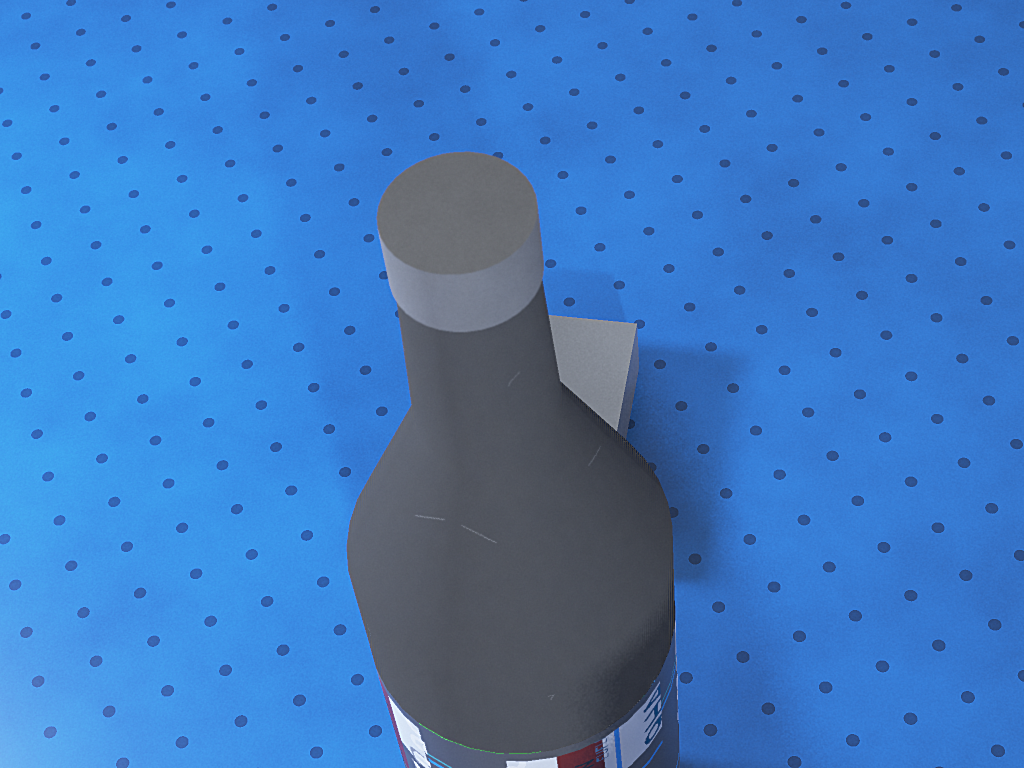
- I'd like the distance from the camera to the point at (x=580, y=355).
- approximately 0.685 metres
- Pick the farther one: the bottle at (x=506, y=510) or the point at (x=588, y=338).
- the point at (x=588, y=338)
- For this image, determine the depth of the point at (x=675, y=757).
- approximately 0.530 metres
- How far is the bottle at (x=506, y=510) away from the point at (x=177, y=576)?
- approximately 0.291 metres
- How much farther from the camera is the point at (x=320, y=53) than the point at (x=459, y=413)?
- approximately 0.430 metres
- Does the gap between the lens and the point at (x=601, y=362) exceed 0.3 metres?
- yes
